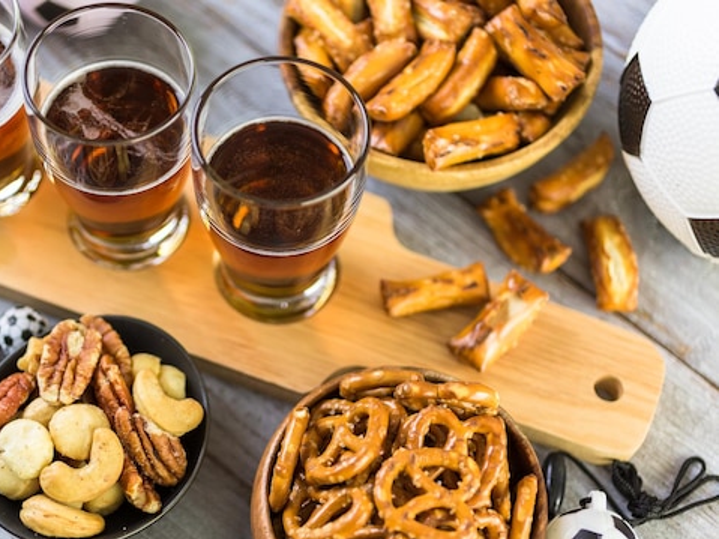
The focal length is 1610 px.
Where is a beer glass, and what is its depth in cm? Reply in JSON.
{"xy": [276, 183], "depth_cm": 64.2}
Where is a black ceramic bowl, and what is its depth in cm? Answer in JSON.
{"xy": [125, 514], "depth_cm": 62.3}
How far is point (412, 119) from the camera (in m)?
0.681
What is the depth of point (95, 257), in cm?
68.9
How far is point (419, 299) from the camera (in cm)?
67.0
